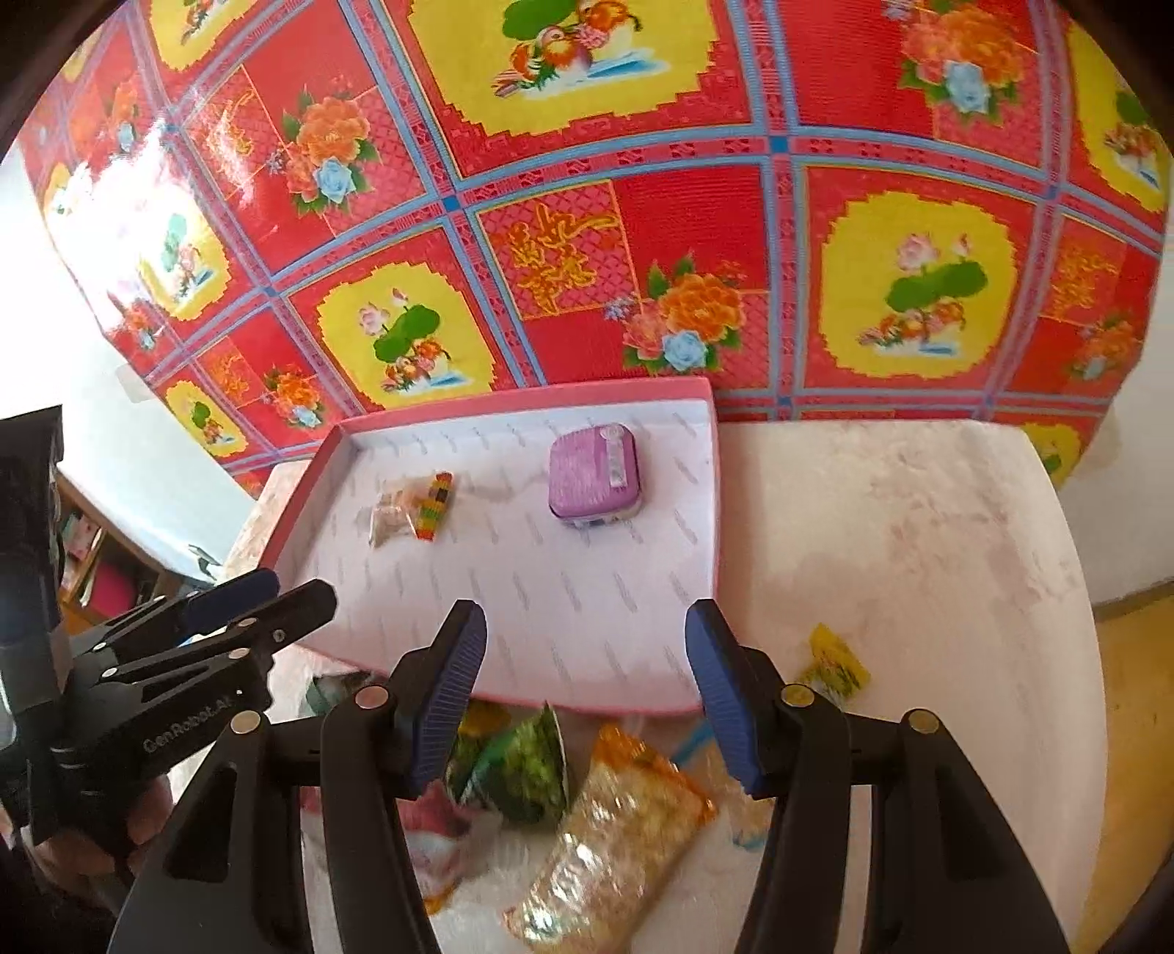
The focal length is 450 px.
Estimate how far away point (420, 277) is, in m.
0.211
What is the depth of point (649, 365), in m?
0.241
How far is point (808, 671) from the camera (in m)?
0.150
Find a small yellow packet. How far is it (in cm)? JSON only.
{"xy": [833, 665], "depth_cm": 14.5}
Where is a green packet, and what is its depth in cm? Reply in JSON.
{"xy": [525, 771], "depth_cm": 13.8}
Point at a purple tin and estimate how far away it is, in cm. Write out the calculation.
Location: (596, 470)
Opposite edges: (548, 481), (640, 469)
Apparent size = √((640 − 548)² + (481 − 469)²) = 93 px
True size ≈ 4.8 cm
Distance from the camera = focal length × true size ÷ apparent size = 450 × 4.8 ÷ 93 = 23.2 cm
